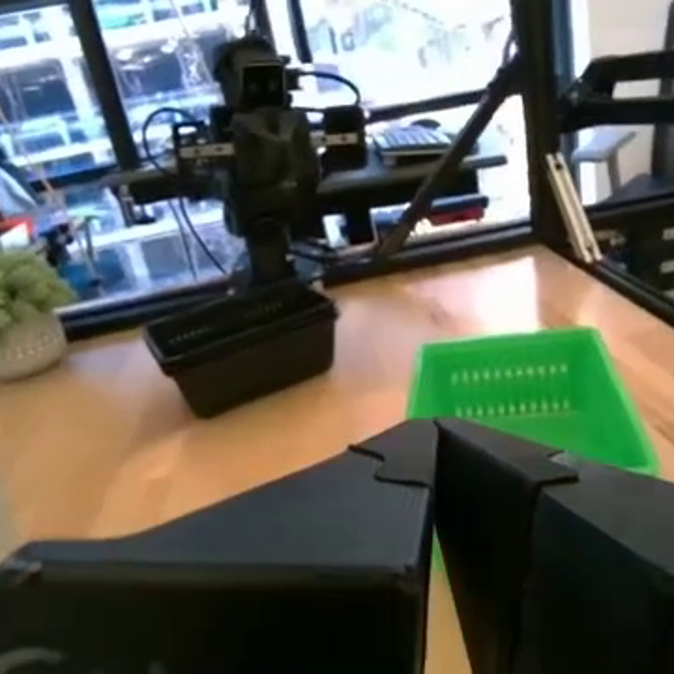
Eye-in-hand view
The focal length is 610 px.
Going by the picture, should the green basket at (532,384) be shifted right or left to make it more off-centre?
right
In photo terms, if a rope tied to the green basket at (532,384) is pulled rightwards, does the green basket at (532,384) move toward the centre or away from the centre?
away from the centre
